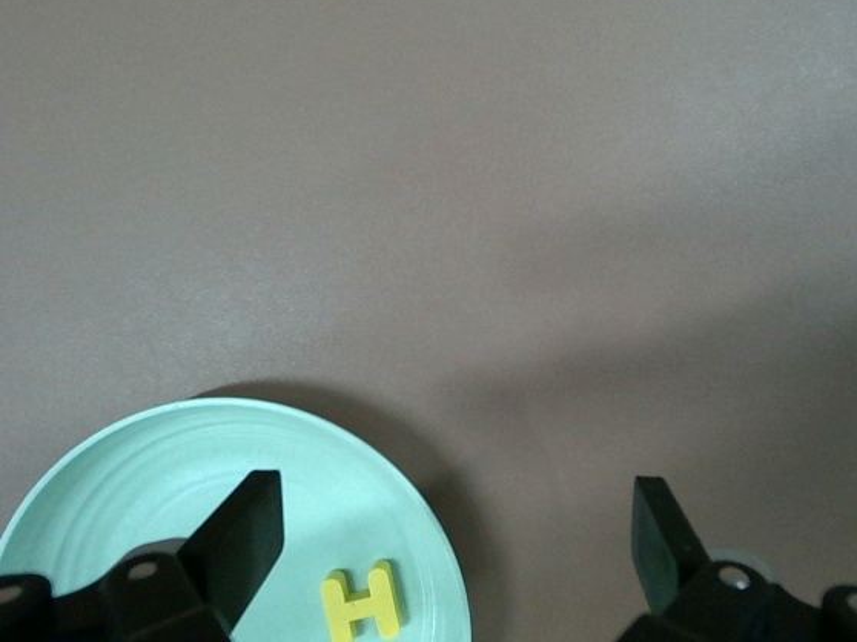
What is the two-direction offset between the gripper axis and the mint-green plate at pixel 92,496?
16.5 centimeters to the left / 4.0 centimeters down
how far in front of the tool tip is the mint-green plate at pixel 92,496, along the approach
8.8 centimeters
